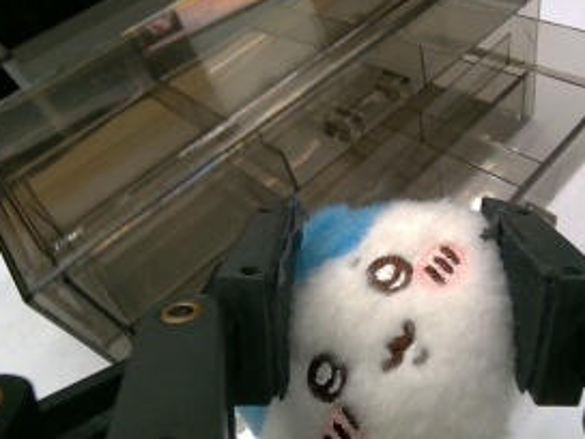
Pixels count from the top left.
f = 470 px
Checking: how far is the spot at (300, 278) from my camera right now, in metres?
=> I'd estimate 0.09 metres.
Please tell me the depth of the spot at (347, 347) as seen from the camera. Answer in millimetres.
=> The spot at (347, 347) sits about 84 millimetres away.
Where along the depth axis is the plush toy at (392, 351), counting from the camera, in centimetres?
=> About 8 centimetres from the camera.
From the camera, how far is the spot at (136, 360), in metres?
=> Roughly 0.06 metres from the viewpoint.
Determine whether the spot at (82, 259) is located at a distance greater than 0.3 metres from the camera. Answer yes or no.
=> no
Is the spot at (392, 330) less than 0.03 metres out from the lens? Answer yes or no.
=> no
